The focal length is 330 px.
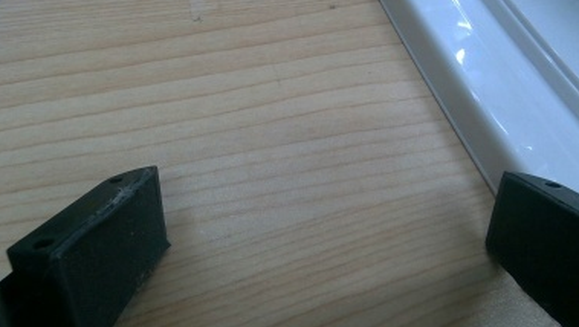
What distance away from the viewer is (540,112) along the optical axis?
11.2 cm

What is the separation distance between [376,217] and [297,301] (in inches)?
1.34

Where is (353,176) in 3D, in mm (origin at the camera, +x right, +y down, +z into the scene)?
(21, 4, 106)

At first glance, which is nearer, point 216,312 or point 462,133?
point 216,312

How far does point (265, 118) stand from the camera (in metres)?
0.116

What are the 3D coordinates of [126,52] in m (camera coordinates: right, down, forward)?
(-0.063, -0.043, 0.129)

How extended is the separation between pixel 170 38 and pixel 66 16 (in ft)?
0.150

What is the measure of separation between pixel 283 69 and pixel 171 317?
9.0cm

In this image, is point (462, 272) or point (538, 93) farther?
point (538, 93)

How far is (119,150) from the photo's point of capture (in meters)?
0.111

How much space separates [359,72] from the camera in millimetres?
124

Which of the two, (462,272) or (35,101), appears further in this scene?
(35,101)

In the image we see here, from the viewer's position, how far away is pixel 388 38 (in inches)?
5.18

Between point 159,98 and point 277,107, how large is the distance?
42mm

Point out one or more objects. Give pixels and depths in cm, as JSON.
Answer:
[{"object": "white lid", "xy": [507, 78], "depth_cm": 11.7}]

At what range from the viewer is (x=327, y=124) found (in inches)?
4.52

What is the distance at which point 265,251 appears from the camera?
0.096 meters

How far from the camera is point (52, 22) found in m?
0.136
